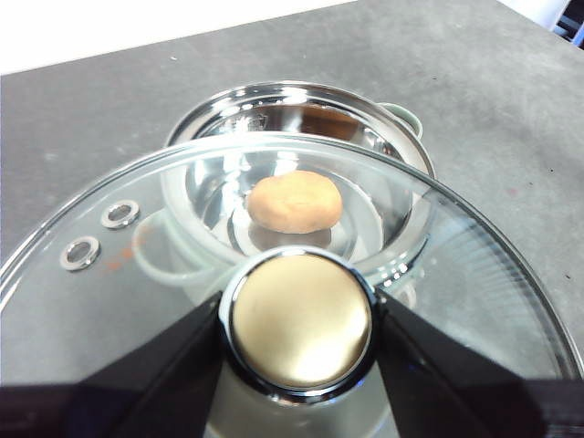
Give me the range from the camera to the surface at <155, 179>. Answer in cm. 20.5 cm
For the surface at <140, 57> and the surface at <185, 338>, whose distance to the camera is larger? The surface at <140, 57>
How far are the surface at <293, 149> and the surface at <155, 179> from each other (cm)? 7.4 cm
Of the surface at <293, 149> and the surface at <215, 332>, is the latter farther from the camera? No
